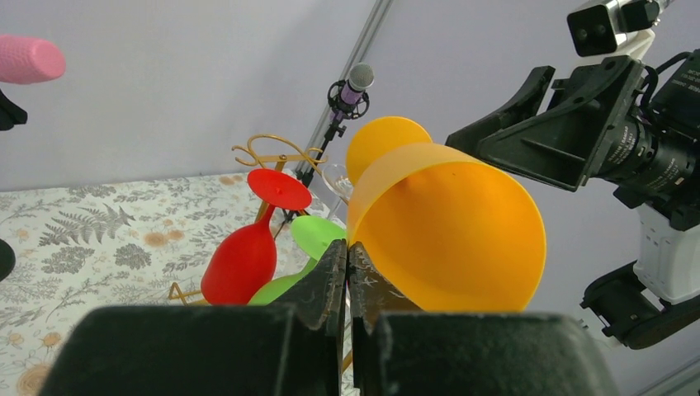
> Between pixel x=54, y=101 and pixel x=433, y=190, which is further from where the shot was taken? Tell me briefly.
Pixel x=54, y=101.
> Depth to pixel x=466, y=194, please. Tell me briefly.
17.6 cm.
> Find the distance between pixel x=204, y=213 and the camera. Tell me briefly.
Roughly 80.5 cm from the viewpoint.
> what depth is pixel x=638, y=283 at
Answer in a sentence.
The camera is 48.3 cm from pixel x=638, y=283.
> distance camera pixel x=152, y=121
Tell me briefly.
Around 72.2 cm.
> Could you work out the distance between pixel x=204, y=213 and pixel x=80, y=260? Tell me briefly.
About 26.1 cm, straight-line.
